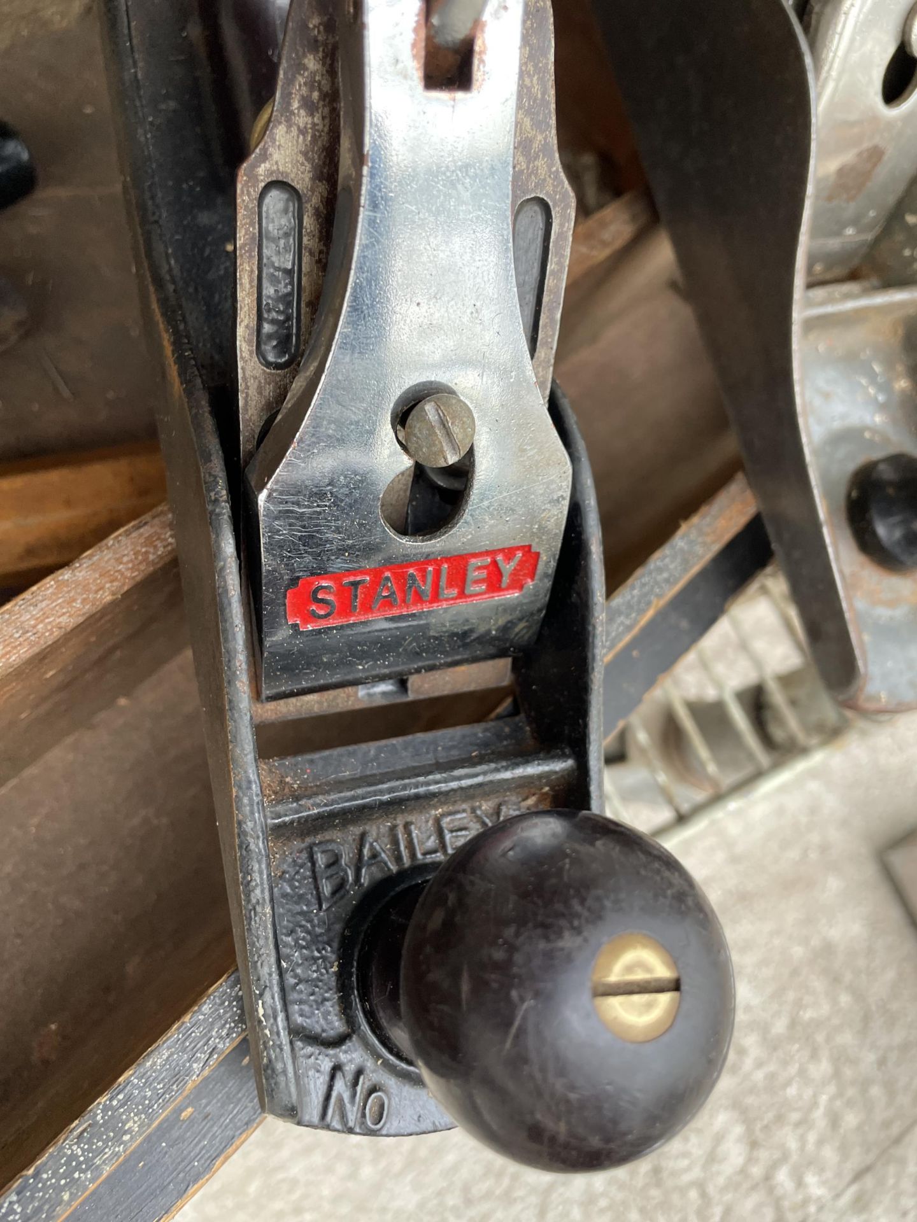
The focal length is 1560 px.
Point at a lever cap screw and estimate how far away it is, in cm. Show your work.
Pixel: (438, 430)
Edges: (411, 456), (467, 405)
Span in the image = sqrt((467 - 411)^2 + (456 - 405)^2) = 76 px
Actual span: about 1.1 cm
Distance from the camera = focal length * actual span / span in the image = 1560 * 1.1 / 76 = 22.6 cm
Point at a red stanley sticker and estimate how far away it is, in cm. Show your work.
Pixel: (409, 588)
Edges: (286, 608), (535, 566)
Span in the image = sqrt((535 - 286)^2 + (608 - 566)^2) = 253 px
Actual span: about 4.1 cm
Distance from the camera = focal length * actual span / span in the image = 1560 * 4.1 / 253 = 25.3 cm
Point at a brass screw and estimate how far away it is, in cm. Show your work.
Pixel: (636, 988)
Edges: (626, 934), (644, 1042)
Span in the image = sqrt((644 - 626)^2 + (1042 - 934)^2) = 109 px
Actual span: about 1.4 cm
Distance from the camera = focal length * actual span / span in the image = 1560 * 1.4 / 109 = 20.0 cm
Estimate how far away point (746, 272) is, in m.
0.311
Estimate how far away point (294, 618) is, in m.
0.249
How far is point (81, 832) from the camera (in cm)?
31.0
